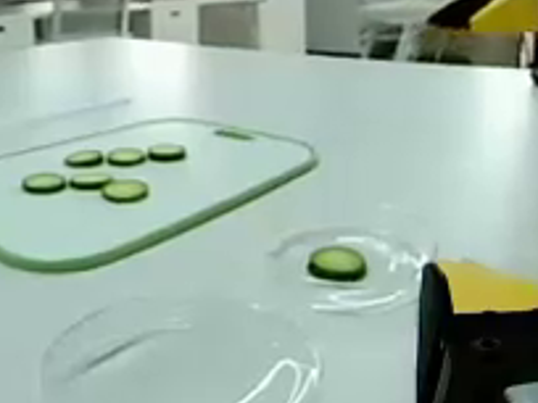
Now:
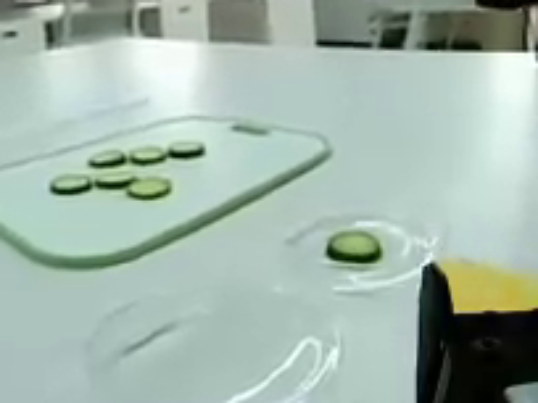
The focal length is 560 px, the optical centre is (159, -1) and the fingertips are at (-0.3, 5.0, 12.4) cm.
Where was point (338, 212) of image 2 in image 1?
[322, 225]
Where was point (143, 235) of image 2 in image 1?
[117, 240]
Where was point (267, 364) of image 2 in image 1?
[242, 385]
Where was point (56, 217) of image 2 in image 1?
[26, 216]
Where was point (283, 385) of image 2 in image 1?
out of view
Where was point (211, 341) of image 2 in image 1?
[184, 356]
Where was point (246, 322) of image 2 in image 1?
[221, 339]
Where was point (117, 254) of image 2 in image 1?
[88, 258]
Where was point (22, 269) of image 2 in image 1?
out of view
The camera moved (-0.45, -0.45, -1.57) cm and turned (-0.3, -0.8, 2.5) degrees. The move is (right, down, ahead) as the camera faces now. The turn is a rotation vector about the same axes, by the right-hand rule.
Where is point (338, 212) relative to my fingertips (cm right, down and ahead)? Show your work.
In image 1: (322, 225)
Lens distortion: too large to triangulate
Depth ≈ 33.8 cm
Right of the camera ≈ 11.9 cm
Down from the camera ≈ 14.1 cm
From the fingertips = (right, down, depth) − fingertips = (11.9, 14.1, 33.8) − (-0.3, 5.0, 12.4) = (12.2, 9.1, 21.4) cm
Would closing now pinch that exact spot? no
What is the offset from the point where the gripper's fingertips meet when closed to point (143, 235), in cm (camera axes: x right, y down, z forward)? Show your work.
In image 1: (117, 240)
Lens distortion: too large to triangulate
Depth ≈ 31.9 cm
Right of the camera ≈ -1.0 cm
Down from the camera ≈ 14.4 cm
From the fingertips = (right, down, depth) − fingertips = (-1.0, 14.4, 31.9) − (-0.3, 5.0, 12.4) = (-0.7, 9.4, 19.5) cm
Would closing now pinch that exact spot? no
